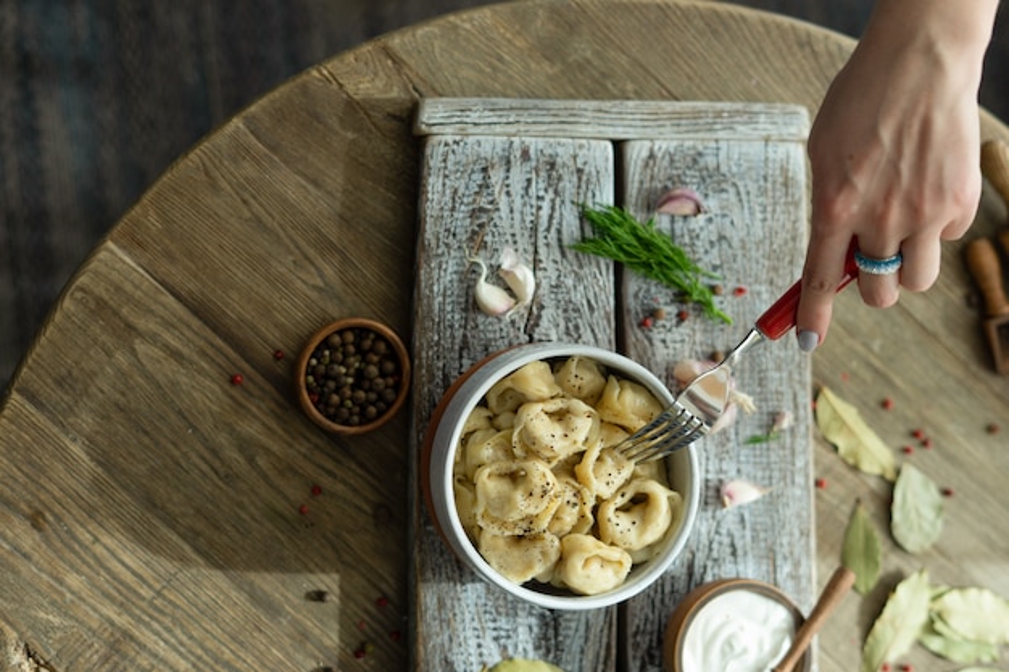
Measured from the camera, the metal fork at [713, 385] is 78.2 centimeters away.
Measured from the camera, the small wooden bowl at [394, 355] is 80.4 centimeters away.
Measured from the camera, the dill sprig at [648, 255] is 81.3 centimeters away.
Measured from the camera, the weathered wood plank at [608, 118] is 82.1 centimeters away.
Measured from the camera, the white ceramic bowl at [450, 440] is 73.9 centimeters away.
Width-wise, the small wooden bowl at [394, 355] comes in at 6.0 centimeters.
